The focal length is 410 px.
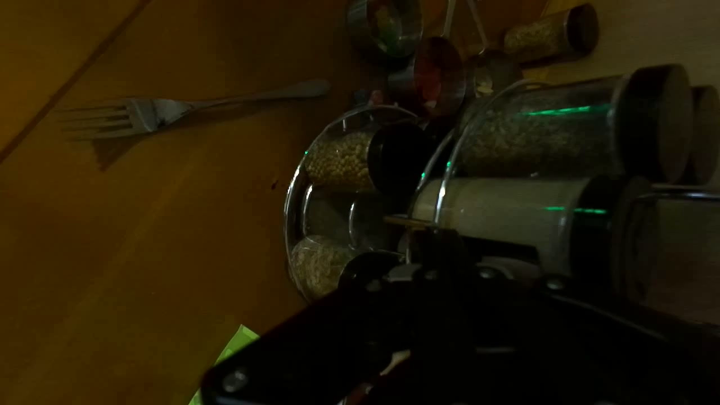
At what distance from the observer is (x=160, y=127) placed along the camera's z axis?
0.846ft

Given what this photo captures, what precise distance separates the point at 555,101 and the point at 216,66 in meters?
0.212

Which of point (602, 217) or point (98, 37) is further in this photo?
point (98, 37)

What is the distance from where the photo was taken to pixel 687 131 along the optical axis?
0.622 ft

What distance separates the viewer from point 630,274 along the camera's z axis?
15.2cm

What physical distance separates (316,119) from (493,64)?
0.671 ft

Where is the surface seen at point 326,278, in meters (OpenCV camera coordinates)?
(-0.025, 0.051, 0.283)

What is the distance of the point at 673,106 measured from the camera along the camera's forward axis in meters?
0.178

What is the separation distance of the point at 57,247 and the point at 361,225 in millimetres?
194

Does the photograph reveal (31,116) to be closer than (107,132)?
Yes

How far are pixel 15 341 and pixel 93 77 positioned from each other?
0.152 meters

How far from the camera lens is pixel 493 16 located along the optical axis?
18.22 inches

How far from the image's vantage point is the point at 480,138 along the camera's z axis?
217 millimetres

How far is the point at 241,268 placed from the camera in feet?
0.989

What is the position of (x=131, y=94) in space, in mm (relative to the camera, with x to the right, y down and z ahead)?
(-139, -67, 249)

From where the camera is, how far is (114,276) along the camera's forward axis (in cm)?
25.2

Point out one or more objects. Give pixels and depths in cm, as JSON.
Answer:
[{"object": "fork", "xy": [168, 110], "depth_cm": 25.9}]

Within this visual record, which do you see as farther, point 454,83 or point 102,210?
point 454,83
